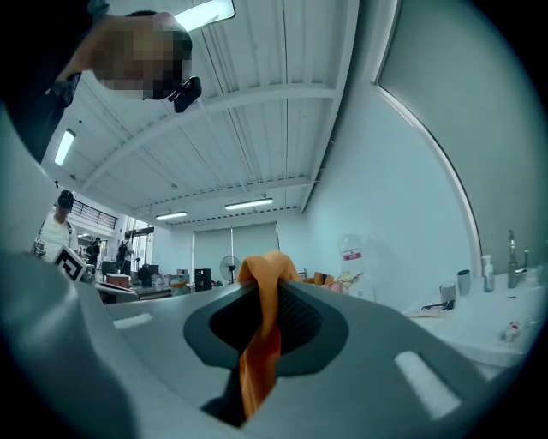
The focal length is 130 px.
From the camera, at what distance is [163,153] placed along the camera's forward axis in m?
1.592

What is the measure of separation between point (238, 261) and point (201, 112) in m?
3.695

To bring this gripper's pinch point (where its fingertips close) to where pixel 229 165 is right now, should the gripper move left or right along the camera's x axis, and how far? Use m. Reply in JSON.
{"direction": "left", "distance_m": 0.775}

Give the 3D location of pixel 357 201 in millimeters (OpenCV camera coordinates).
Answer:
(1011, -202, 1394)

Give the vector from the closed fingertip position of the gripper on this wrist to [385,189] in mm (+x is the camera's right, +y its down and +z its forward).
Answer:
(1002, -301, 817)

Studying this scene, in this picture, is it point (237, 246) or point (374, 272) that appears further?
point (237, 246)

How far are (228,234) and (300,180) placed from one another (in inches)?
127.84

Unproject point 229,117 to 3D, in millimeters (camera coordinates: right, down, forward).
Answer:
(-537, -1248, 1323)

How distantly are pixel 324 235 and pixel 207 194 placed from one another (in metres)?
2.817

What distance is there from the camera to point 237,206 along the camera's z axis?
2.974 metres

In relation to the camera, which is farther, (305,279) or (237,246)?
(237,246)

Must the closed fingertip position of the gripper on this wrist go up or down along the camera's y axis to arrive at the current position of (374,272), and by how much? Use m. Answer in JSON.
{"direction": "down", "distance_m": 0.536}

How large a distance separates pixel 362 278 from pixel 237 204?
269.8 cm

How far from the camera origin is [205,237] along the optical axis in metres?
4.612

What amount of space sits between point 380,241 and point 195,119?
2505 millimetres

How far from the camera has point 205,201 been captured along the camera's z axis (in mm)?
2864

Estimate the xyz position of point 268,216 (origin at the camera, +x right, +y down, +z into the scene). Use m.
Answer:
(-0.173, -0.049, 4.534)

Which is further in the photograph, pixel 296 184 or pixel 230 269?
pixel 230 269

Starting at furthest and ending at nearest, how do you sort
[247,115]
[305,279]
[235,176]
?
1. [305,279]
2. [235,176]
3. [247,115]

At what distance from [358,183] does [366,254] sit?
2.638 feet

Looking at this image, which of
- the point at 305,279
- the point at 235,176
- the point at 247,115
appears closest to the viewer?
the point at 247,115

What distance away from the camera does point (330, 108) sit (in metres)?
1.131

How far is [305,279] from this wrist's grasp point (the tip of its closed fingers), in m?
3.667

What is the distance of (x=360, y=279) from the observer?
1.093 metres

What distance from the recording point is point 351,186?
1474mm

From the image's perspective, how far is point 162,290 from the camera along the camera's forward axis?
3366 millimetres

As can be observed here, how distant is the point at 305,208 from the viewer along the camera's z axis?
4.216 metres
